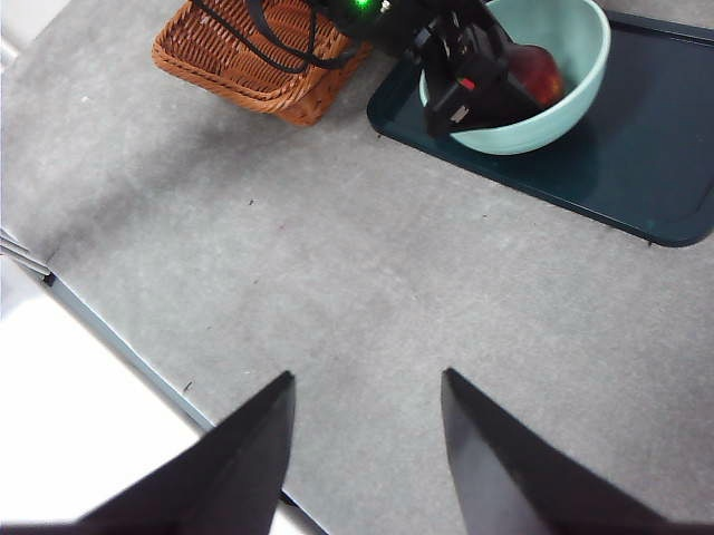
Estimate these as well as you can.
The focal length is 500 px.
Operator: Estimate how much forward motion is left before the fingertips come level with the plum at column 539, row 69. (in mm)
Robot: 230 mm
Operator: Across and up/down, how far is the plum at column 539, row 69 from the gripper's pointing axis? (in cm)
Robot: right: 10.6 cm and up: 7.2 cm
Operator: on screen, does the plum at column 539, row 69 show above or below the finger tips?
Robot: above
